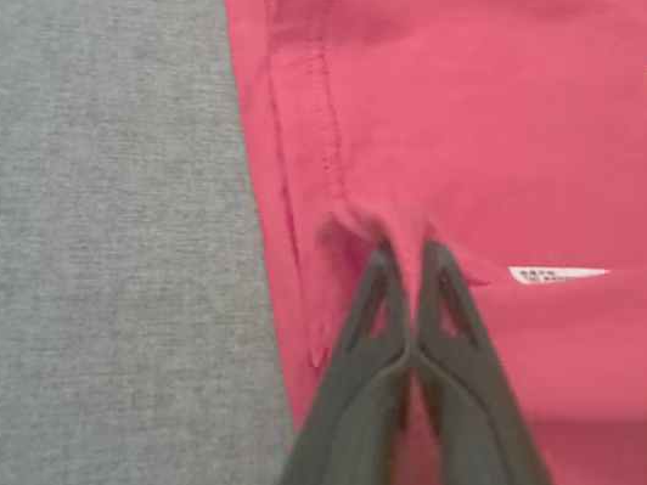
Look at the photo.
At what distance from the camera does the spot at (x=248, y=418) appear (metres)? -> Estimated at 0.145m.
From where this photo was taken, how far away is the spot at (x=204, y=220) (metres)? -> It's roughly 0.160m from the lens.
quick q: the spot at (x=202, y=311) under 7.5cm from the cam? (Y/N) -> N
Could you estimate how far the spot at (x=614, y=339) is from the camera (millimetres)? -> I'd estimate 136mm.
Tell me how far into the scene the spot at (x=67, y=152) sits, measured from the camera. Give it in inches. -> Roughly 6.4in.
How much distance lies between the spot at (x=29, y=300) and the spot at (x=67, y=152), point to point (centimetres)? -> Around 4.0cm.
